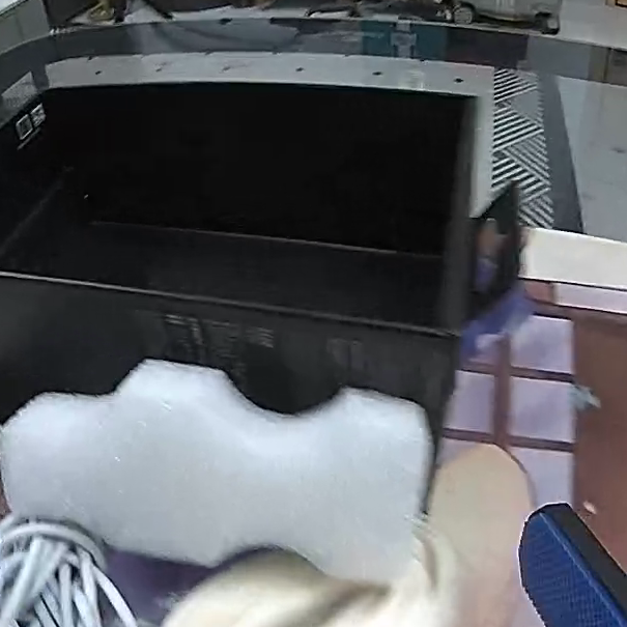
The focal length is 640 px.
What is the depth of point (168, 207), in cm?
27.0
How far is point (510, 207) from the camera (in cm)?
17.4
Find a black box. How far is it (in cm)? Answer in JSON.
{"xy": [278, 235], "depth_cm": 26.3}
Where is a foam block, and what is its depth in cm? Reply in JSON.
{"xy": [174, 468], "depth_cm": 12.7}
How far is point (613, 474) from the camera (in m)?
0.17
